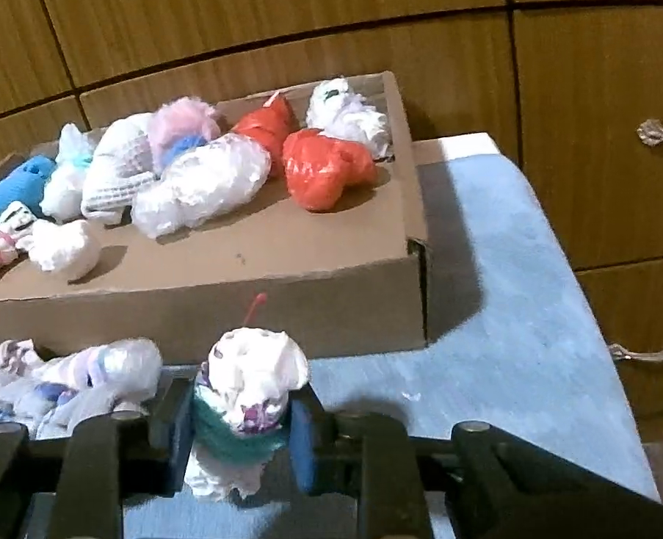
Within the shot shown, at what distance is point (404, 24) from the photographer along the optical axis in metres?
0.357

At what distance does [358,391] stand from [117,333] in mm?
100

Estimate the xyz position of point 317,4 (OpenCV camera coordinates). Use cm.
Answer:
(-0.5, -18.3, 34.6)

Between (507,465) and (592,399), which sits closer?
(507,465)

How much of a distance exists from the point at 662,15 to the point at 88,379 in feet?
1.523

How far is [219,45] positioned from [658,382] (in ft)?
1.933

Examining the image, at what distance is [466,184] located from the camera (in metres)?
0.314

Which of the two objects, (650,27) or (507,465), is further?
(650,27)

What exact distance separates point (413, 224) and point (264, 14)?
0.235 metres

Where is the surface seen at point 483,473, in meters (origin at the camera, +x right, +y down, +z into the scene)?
(0.024, 0.030, 0.076)

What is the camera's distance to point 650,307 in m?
0.493

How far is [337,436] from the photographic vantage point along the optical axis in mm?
99

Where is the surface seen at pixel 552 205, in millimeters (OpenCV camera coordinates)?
(189, -53, 431)

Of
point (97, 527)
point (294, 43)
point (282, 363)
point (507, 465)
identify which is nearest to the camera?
point (97, 527)

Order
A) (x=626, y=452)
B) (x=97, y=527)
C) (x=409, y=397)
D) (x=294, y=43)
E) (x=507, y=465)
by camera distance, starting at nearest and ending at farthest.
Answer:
(x=97, y=527), (x=507, y=465), (x=626, y=452), (x=409, y=397), (x=294, y=43)

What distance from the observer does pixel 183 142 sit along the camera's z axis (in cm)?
32.6

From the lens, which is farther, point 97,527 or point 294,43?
point 294,43

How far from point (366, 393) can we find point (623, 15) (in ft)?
1.181

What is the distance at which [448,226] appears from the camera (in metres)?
0.278

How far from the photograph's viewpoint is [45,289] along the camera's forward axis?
271 mm

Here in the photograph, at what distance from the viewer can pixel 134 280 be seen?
26.6 cm

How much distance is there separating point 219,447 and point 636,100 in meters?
0.425

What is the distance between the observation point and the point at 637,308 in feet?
1.620
